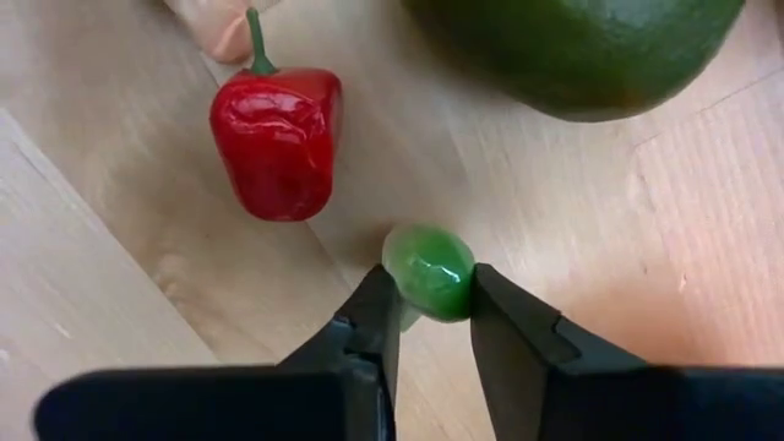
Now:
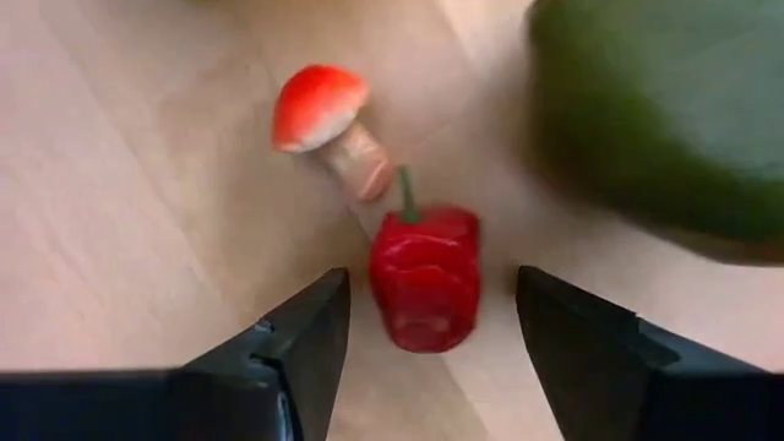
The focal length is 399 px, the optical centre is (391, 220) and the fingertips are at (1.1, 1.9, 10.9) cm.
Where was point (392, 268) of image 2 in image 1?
[235, 119]
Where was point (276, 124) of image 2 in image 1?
out of view
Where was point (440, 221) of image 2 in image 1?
[294, 76]
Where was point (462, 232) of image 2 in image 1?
[320, 95]
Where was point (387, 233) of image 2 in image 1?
[233, 82]
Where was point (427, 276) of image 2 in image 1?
[273, 130]
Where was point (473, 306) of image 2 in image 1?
[328, 178]
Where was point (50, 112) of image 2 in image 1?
out of view
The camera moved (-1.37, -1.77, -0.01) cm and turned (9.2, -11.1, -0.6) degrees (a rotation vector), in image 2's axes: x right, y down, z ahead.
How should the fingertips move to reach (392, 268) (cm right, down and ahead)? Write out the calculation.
In image 1: (235, 119)
Lens distortion: small
With the camera's turn undone = (235, 119) rotated by (-9.2, 11.1, 0.6) degrees = (322, 188)
Parallax in y = 188 − 268 = -80 px
Pixels from centre = 188 − 220 = -32 px
Depth = (focal length × move down − pixels from centre × move ahead) / parallax = (399 × (-1.77) − (-32) × (-0.01)) / (-80) = (-706.23 − 0.32) / (-80) = -706.55 / (-80) = 8.8 cm
Right of the camera = (x − centre x) × depth / focal length = (392 − 391) × 8.8 / 399 = 0.0 cm
Down from the camera = (y − centre y) × depth / focal length = (268 − 220) × 8.8 / 399 = 1.1 cm
Offset = (right, down, depth) − fingertips = (0.0, 1.1, 8.8) − (1.1, 1.9, 10.9) = (-1.1, -0.8, -2.1) cm
Would the fingertips close on that exact spot? maybe
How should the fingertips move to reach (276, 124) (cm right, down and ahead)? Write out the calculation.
In image 1: out of view, so can't triangulate
Estimated depth ≈ 9.5 cm
Right of the camera = (x − centre x) × depth / focal length = (276 − 391) × 9.5 / 399 = -2.7 cm
Down from the camera = (y − centre y) × depth / focal length = (124 − 220) × 9.5 / 399 = -2.3 cm
Offset = (right, down, depth) − fingertips = (-2.7, -2.3, 9.5) − (1.1, 1.9, 10.9) = (-3.8, -4.2, -1.4) cm
Would the fingertips close on that exact spot? no
